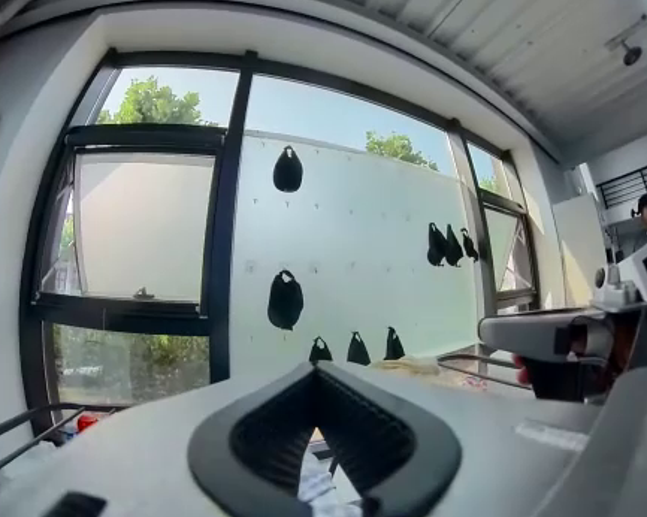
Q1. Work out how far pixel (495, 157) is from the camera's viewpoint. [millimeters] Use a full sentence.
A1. The estimated depth of pixel (495, 157) from the camera is 1919 mm.

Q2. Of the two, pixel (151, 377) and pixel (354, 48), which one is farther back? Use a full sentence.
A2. Comparing how far pixel (151, 377) and pixel (354, 48) are from the camera, the farther is pixel (354, 48).

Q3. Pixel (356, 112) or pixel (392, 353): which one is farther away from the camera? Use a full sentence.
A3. Between pixel (356, 112) and pixel (392, 353), the greater distance from the camera belongs to pixel (356, 112).

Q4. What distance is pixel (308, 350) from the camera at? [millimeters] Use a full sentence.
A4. Pixel (308, 350) is at a depth of 980 mm.

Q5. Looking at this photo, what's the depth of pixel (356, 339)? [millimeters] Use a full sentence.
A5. Measured from the camera, pixel (356, 339) is 1063 mm away.

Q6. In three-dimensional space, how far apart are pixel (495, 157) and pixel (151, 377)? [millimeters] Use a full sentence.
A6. The vector from pixel (495, 157) to pixel (151, 377) has a length of 3187 mm.

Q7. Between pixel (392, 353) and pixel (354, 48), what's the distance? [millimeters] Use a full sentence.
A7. The Euclidean distance from pixel (392, 353) to pixel (354, 48) measures 1741 mm.

